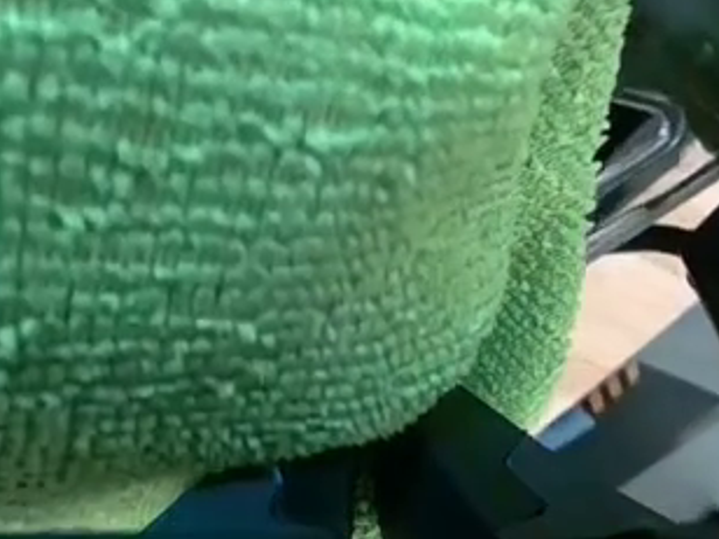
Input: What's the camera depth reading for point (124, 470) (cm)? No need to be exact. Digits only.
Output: 7
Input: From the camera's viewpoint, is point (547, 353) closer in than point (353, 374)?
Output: No.
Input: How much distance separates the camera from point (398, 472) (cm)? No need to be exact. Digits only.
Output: 8
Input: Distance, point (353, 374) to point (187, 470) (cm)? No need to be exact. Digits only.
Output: 2
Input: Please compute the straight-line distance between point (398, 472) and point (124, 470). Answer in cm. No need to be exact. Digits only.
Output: 3
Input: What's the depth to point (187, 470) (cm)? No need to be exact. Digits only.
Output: 7
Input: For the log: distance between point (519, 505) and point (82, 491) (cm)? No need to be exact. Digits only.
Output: 4
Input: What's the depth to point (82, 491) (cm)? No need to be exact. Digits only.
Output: 7
